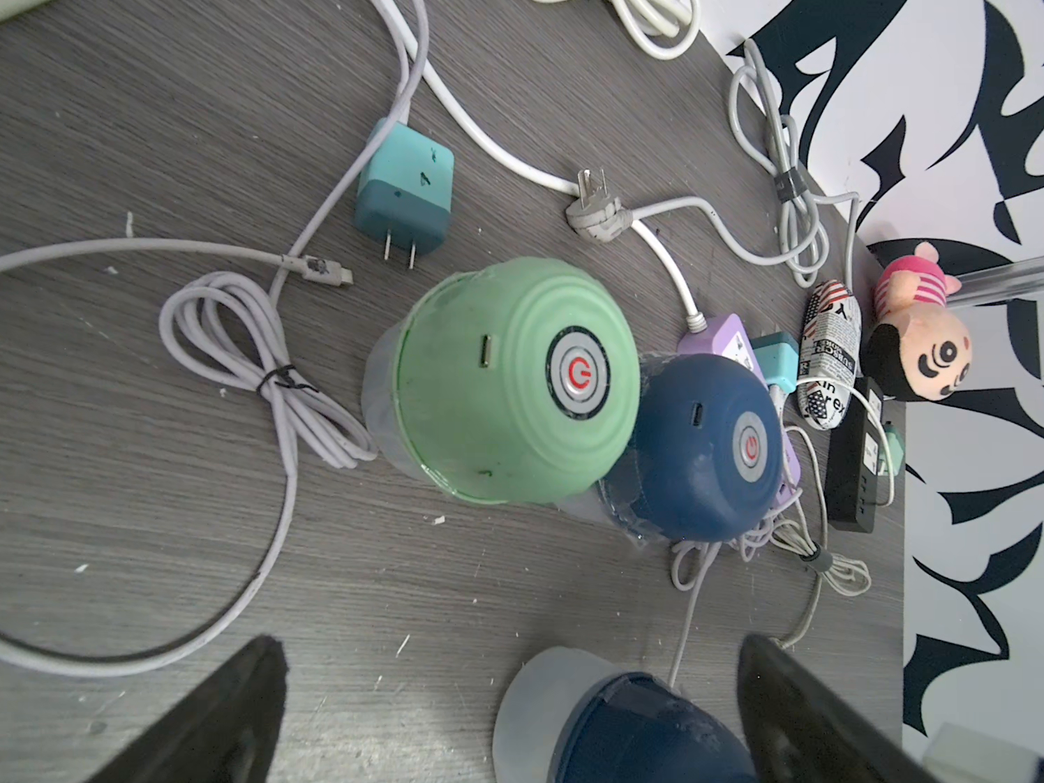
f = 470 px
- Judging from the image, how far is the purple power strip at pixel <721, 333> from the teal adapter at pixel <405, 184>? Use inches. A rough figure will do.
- 10 inches.
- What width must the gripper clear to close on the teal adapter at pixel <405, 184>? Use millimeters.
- 44 millimeters.
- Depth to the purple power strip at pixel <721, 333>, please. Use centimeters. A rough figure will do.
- 35 centimeters.
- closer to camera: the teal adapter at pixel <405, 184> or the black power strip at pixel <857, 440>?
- The teal adapter.
